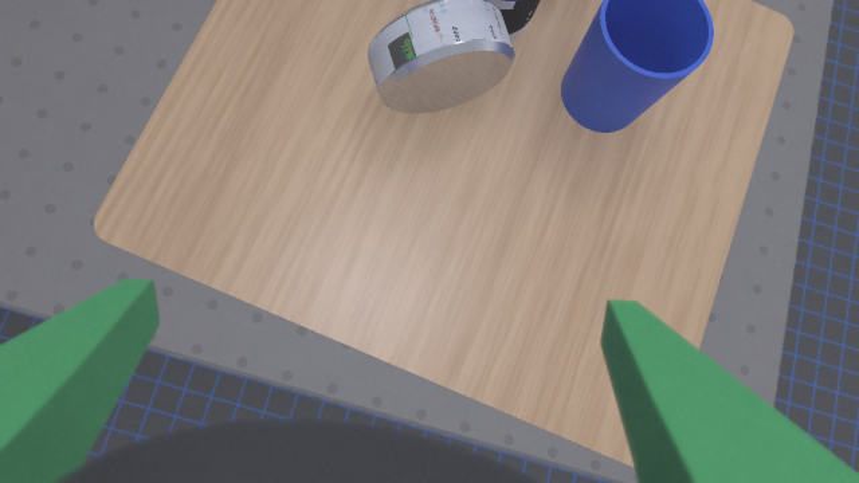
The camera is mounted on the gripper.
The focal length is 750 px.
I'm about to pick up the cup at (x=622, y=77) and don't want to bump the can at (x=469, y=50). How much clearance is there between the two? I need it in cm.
4.1 centimetres

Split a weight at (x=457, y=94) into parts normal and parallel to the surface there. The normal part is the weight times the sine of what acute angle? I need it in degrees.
0 degrees

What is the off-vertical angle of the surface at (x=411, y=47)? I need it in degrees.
55 degrees

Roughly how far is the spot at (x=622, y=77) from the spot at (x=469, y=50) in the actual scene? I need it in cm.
8.9 centimetres

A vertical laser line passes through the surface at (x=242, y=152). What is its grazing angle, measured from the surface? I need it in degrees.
90 degrees

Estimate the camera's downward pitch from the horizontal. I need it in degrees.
74 degrees

